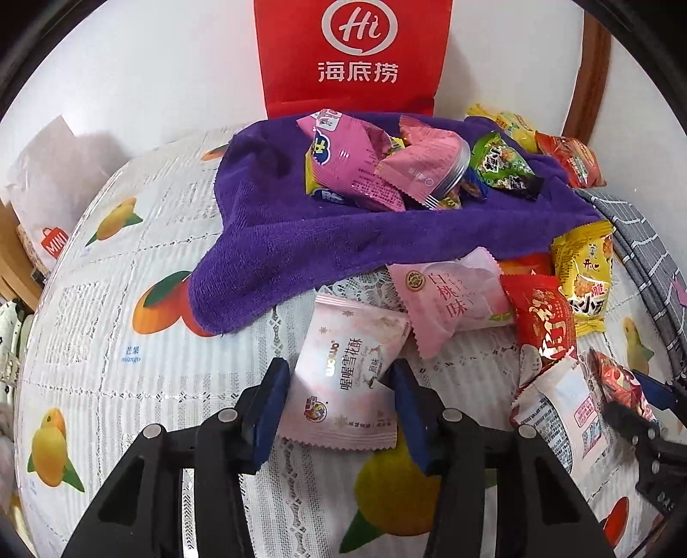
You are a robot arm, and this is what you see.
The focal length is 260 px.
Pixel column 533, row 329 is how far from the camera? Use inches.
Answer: 4.6 inches or so.
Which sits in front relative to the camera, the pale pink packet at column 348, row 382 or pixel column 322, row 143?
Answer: The pale pink packet at column 348, row 382, it seems.
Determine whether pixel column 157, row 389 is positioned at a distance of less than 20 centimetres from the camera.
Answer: yes
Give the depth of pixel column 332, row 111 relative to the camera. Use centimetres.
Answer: Depth: 16.3 centimetres.
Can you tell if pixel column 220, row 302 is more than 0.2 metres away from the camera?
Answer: no
